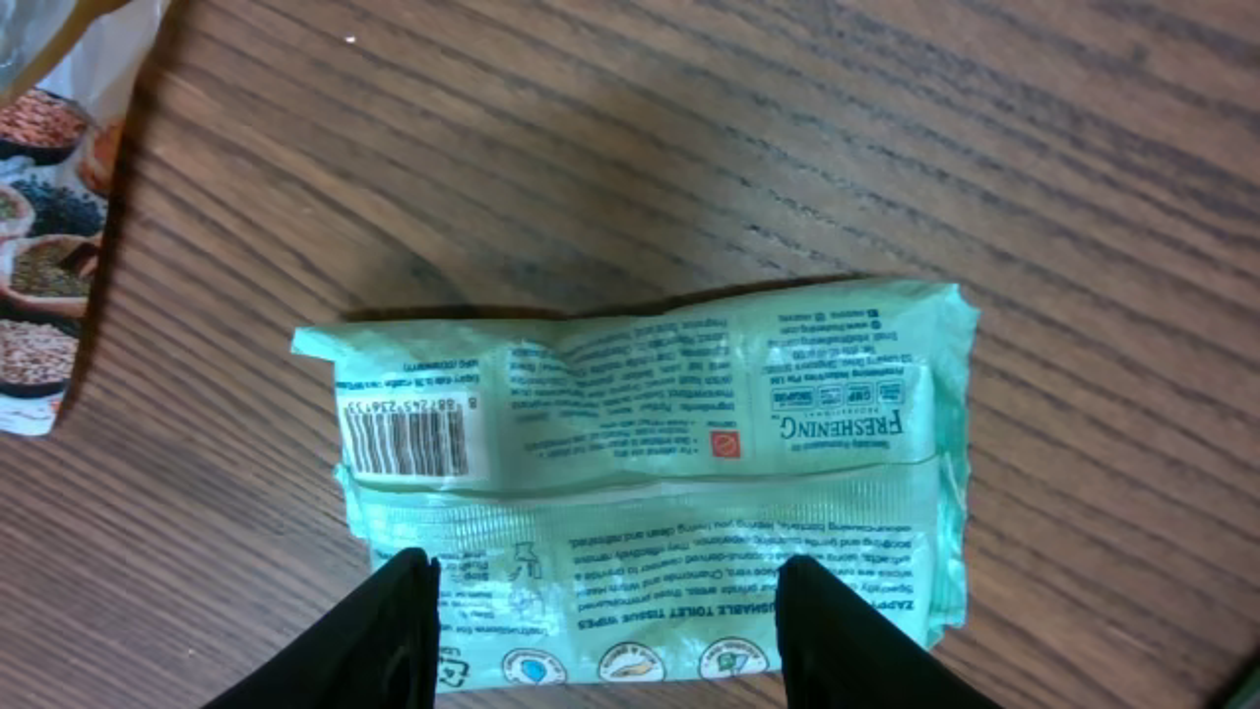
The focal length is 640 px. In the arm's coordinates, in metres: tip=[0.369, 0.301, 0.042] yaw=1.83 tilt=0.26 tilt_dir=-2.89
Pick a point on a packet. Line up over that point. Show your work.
Packet: pixel (611, 459)
Going straight down, the gripper lands at: (623, 522)
Gap right in the picture ≈ -0.002 m
Gap up in the picture ≈ 0.012 m
Picture right, in the arm's axes = (cos(yaw), sin(yaw)) = (cos(1.83), sin(1.83)) = (-0.256, 0.967)
Picture up, in the arm's axes = (-sin(yaw), cos(yaw)) = (-0.967, -0.256)
Move = gap right * picture right + gap up * picture up = -0.002 * (-0.256, 0.967) + 0.012 * (-0.967, -0.256) = (-0.011, -0.005) m
Goal = tip + move = (0.369, 0.301) + (-0.011, -0.005) = (0.358, 0.296) m
Distance to move = sqrt((-0.011)^2 + (-0.005)^2) = 0.012 m
Lined up before the move (within 0.02 m)? 0.012 < 0.02, so yes
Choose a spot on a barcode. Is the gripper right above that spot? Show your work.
Barcode: pixel (404, 442)
Going straight down, the gripper lands at: (623, 522)
Gap right in the picture ≈ -0.040 m
Gap up in the picture ≈ 0.015 m
Picture right, in the arm's axes = (cos(yaw), sin(yaw)) = (cos(1.83), sin(1.83)) = (-0.256, 0.967)
Picture up, in the arm's axes = (-sin(yaw), cos(yaw)) = (-0.967, -0.256)
Move = gap right * picture right + gap up * picture up = -0.040 * (-0.256, 0.967) + 0.015 * (-0.967, -0.256) = (-0.004, -0.043) m
Goal = tip + move = (0.369, 0.301) + (-0.004, -0.043) = (0.365, 0.258) m
Distance to move = sqrt((-0.004)^2 + (-0.043)^2) = 0.043 m
Lined up (within 0.02 m)? 0.043 >= 0.02, so no
